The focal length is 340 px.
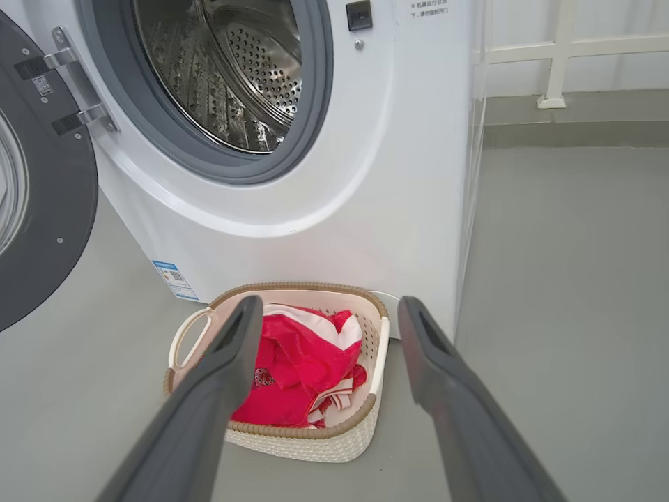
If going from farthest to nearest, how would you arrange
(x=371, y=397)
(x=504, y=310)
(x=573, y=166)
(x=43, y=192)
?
(x=573, y=166), (x=504, y=310), (x=43, y=192), (x=371, y=397)

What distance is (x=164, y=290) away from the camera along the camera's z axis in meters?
0.818

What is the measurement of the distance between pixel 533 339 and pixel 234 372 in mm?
567

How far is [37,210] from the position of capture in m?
0.438

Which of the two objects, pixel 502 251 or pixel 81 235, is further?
pixel 502 251

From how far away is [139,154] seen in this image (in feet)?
1.708

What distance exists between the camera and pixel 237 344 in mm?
86

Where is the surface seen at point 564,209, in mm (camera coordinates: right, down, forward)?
(504, -90, 770)

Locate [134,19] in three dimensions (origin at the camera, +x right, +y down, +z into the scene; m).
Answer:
(-0.271, -0.316, 0.472)

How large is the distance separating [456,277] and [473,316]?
184 mm

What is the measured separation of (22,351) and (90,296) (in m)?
0.191

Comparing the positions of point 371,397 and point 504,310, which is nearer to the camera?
point 371,397

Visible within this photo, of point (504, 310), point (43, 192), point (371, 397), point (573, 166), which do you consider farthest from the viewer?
point (573, 166)

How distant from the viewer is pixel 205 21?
71.7 centimetres

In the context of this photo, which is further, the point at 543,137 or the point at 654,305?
the point at 543,137

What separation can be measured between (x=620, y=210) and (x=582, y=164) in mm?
225

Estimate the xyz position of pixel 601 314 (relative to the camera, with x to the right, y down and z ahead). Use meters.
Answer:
(0.420, 0.100, 0.540)

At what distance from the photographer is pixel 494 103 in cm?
114.9

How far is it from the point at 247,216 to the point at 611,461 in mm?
556

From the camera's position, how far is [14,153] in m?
0.409

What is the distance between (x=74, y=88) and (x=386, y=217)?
17.79 inches

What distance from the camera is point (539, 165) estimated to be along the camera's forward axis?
0.952m

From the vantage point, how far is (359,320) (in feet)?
1.682
